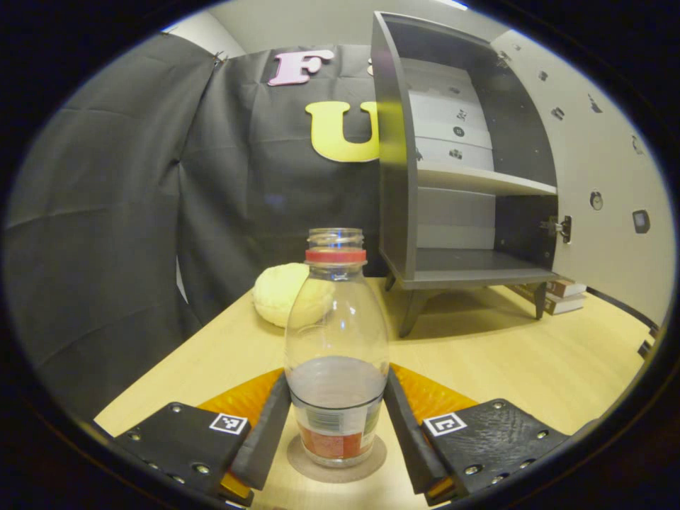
the camera and the spot at pixel (x=164, y=255) more than 50in apart?
[a] No
[b] Yes

[a] No

From this vantage point, how far off is the spot at pixel (x=188, y=319)?
[a] 56.0in
[b] 29.2in
[c] 15.2in
[d] 7.9in

[b] 29.2in

Let me know whether the spot at pixel (x=234, y=332) is farther from the camera than 7in.
[a] Yes
[b] No

[a] Yes

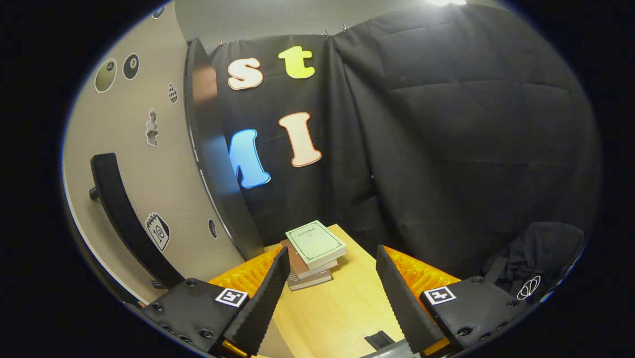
the camera and the spot at pixel (x=349, y=123) more than 30in apart?
[a] No
[b] Yes

[b] Yes

From this vantage point, how far off is the spot at pixel (x=211, y=58)?
[a] 15.2in
[b] 9.3in
[c] 5.7in
[d] 24.9in

[d] 24.9in

Let me know whether the spot at pixel (x=231, y=52) is farther from the camera than 10in.
[a] Yes
[b] No

[a] Yes

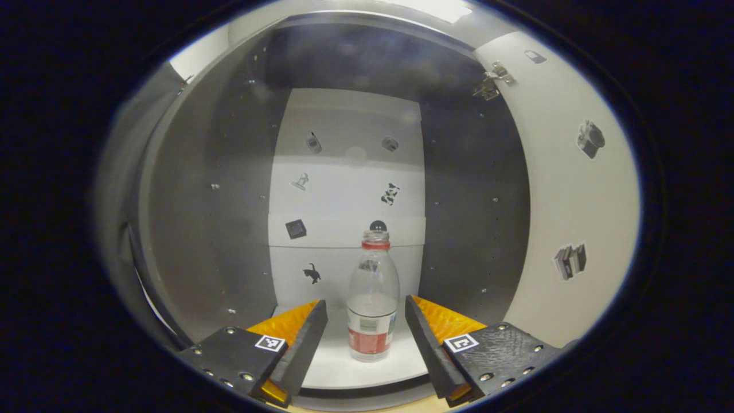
the camera and the cabinet @ (x=229, y=229) more than 10in apart?
[a] No
[b] Yes

[a] No

From this vantage point, how far off is the spot at pixel (x=360, y=297)?
[a] 72.3in
[b] 33.7in
[c] 7.3in
[d] 15.7in

[c] 7.3in

Let me know whether the spot at pixel (x=272, y=113) is farther from the camera than 6.5in.
[a] No
[b] Yes

[b] Yes

